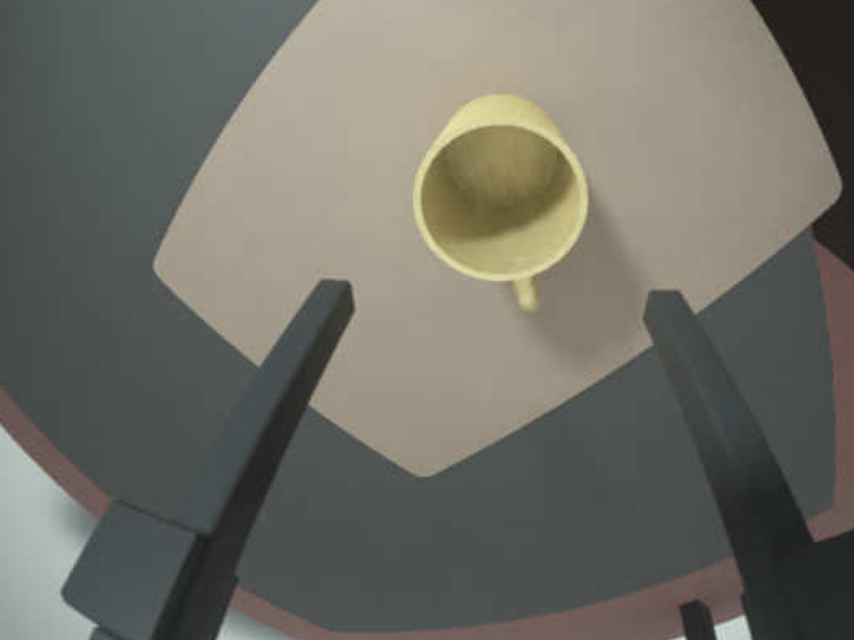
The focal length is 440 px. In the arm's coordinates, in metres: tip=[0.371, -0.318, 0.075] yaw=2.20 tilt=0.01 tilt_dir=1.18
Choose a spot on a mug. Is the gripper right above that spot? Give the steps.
Mug: pixel (502, 195)
Where the gripper would land: (501, 174)
Offset right in the picture ≈ 0.001 m
Offset up in the picture ≈ -0.013 m
Picture right, in the arm's axes = (cos(yaw), sin(yaw)) = (cos(2.20), sin(2.20)) = (-0.589, 0.808)
Picture up, in the arm's axes = (-sin(yaw), cos(yaw)) = (-0.808, -0.589)
Move = offset right × picture right + offset up × picture up = 0.001 × (-0.589, 0.808) + (-0.013) × (-0.808, -0.589) = (0.010, 0.008) m
Goal = tip + move = (0.371, -0.318) + (0.010, 0.008) = (0.381, -0.310) m
Distance to move = √(0.010² + 0.008²) = 0.013 m
Lined up (within 0.02 m)? 0.013 < 0.02, so yes
